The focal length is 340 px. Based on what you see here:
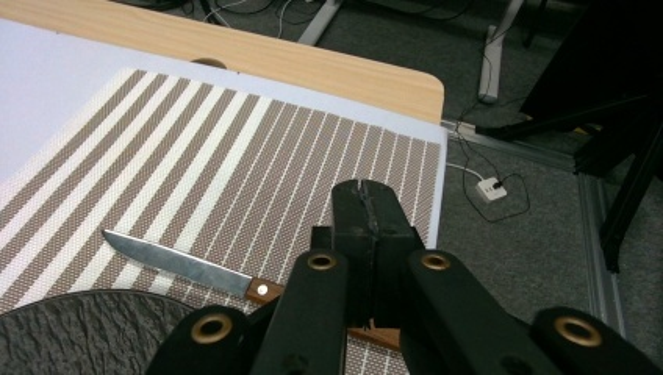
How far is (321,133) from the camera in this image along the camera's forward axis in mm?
285

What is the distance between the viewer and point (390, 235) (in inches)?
2.87

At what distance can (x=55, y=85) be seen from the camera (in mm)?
302

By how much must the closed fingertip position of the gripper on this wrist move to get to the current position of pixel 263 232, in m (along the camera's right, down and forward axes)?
(-0.055, 0.025, 0.122)

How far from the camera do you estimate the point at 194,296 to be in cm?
20.8

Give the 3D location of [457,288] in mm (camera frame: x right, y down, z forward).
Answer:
(23, 18, 60)

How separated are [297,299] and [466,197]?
1.07 m

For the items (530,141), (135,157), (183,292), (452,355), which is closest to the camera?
(452,355)

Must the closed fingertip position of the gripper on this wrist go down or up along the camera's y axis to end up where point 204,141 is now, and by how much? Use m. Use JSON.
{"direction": "up", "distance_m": 0.043}

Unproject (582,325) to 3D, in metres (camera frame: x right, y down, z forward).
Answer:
(0.039, 0.022, 0.052)

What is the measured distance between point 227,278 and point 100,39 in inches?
12.24

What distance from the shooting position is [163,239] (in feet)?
0.74

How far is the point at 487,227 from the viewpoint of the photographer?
3.246 feet

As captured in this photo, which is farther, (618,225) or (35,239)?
(618,225)

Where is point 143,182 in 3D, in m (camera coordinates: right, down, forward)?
(-0.139, -0.004, 0.251)

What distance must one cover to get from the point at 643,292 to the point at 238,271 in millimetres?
1162

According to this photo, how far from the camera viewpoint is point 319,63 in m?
0.37

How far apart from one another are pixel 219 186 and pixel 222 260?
0.191 ft

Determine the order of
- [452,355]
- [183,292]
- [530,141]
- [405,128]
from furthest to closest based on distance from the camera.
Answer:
[530,141] > [405,128] > [183,292] > [452,355]

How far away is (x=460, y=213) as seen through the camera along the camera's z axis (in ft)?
3.32

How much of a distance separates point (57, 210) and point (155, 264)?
0.09m

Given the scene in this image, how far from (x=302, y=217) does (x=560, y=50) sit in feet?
3.50

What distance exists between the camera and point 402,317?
75 mm

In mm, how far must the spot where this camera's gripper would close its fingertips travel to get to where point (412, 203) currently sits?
151

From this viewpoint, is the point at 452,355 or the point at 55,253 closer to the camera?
the point at 452,355

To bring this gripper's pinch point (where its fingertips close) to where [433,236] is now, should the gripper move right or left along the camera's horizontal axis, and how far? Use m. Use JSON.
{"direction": "right", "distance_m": 0.064}

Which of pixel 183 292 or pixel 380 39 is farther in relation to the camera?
pixel 380 39
